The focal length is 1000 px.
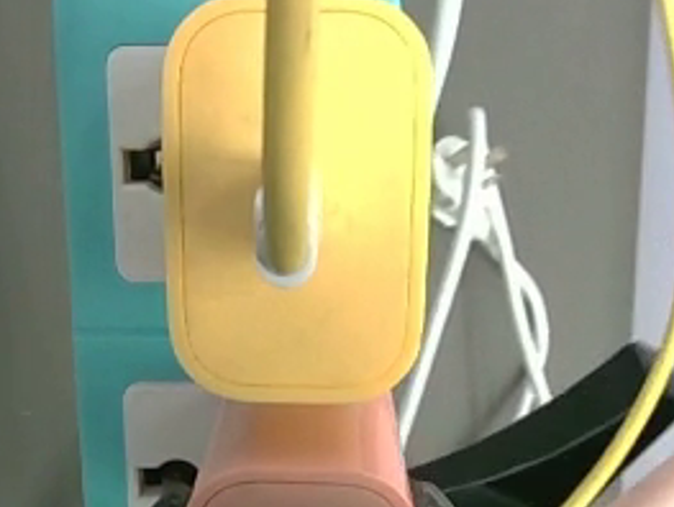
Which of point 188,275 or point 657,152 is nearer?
point 188,275

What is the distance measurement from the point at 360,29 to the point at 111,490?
0.300 ft

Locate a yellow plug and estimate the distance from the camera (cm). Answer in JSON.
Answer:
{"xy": [301, 195], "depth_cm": 10.0}

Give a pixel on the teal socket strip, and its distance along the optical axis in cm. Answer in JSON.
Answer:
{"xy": [101, 44], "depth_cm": 14.3}

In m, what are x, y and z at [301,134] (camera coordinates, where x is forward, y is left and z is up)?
(0.099, 0.004, 0.011)

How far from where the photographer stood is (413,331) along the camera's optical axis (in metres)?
0.11

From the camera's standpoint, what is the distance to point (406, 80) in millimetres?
103

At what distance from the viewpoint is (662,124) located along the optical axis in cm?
75.3

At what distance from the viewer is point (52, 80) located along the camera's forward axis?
0.30 meters

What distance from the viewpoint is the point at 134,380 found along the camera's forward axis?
153mm

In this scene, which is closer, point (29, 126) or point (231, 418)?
point (231, 418)

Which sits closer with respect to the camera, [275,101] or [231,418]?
[275,101]

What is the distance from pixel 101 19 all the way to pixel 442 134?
13.87 inches

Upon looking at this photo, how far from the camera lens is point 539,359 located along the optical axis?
53.1cm

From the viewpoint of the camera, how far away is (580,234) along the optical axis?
613 millimetres

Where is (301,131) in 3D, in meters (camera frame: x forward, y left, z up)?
(0.099, 0.004, 0.011)

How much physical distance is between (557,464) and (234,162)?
0.14 metres

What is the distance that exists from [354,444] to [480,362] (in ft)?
1.30

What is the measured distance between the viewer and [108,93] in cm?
14.4
